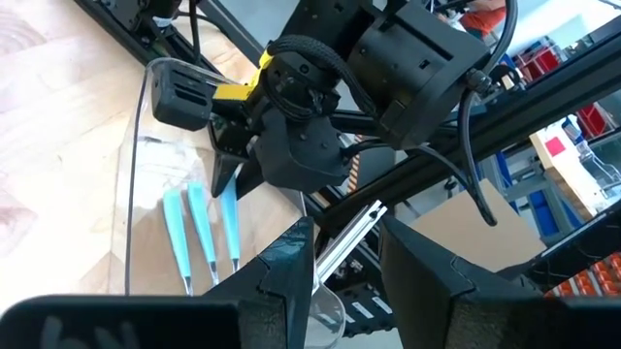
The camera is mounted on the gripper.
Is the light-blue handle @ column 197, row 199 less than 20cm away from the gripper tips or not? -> No.
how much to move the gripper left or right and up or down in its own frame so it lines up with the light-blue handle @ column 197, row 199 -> Left 13.6cm, down 8.3cm.
